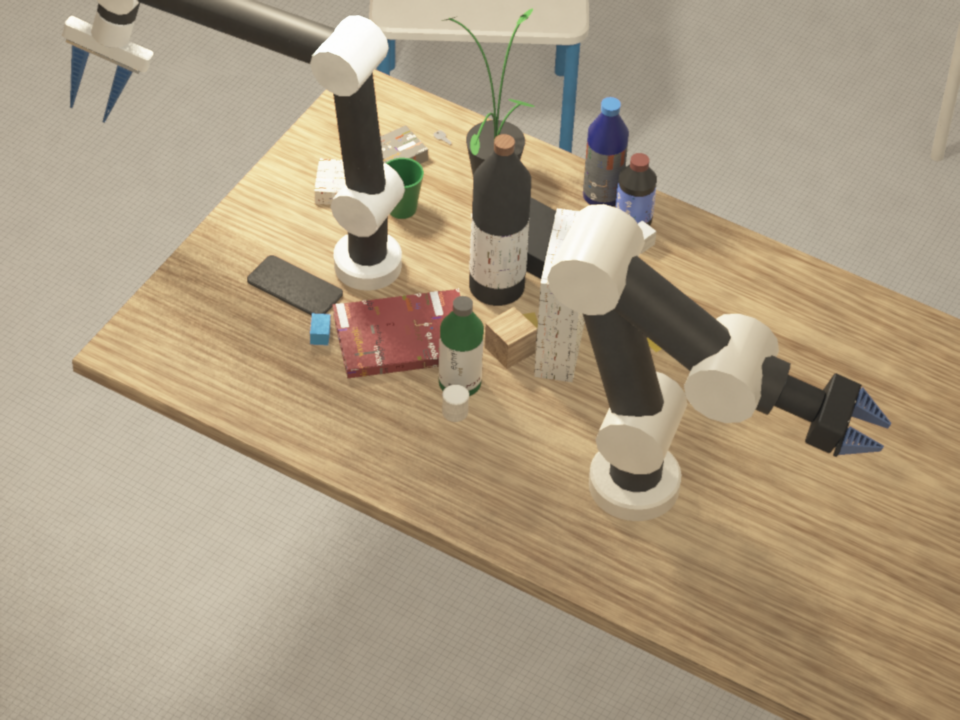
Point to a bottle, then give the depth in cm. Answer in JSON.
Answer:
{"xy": [605, 155], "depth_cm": 420.3}

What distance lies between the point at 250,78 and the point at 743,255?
6.303 feet

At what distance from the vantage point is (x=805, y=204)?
5648 mm

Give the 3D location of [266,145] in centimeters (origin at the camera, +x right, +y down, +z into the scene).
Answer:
(-45.8, -46.0, 571.6)

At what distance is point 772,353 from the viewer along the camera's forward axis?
3.632 meters

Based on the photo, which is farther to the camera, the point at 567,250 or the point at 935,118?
the point at 935,118

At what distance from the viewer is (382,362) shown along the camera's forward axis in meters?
4.030

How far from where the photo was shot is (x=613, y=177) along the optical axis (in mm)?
4242

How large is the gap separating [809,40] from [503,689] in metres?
1.908

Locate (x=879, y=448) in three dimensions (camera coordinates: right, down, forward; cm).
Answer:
(54.3, 12.0, 362.3)

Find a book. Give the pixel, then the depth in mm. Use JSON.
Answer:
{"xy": [392, 332], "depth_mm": 4071}

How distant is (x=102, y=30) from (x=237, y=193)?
0.349 meters

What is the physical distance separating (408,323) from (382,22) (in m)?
1.364

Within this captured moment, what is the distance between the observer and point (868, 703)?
3.669 meters

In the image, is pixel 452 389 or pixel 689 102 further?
pixel 689 102

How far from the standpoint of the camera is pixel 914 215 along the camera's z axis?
563.6 centimetres

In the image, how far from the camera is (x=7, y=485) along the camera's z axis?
5.077 m

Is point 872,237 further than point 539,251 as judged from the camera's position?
Yes

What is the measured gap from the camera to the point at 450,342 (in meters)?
3.928
